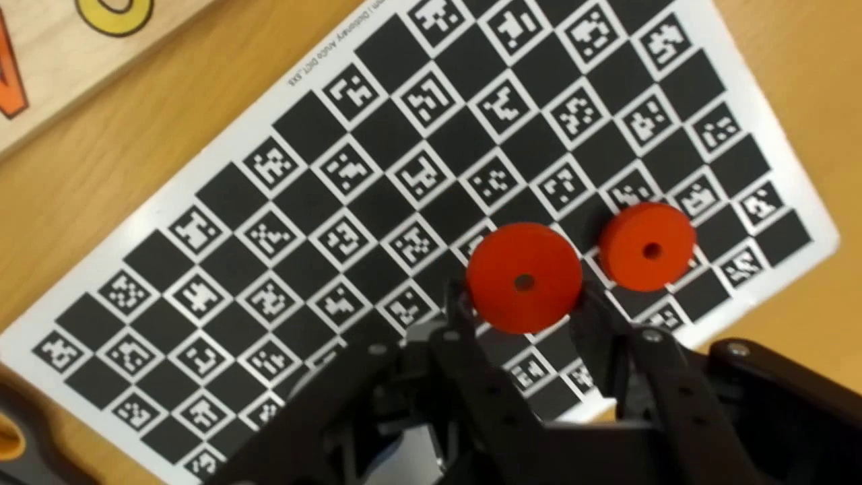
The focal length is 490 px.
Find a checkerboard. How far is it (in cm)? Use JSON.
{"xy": [387, 161], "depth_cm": 18.7}
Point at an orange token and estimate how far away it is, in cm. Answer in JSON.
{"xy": [524, 252], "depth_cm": 15.7}
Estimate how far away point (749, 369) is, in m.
0.111
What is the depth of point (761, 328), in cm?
25.0
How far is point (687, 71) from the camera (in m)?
0.185
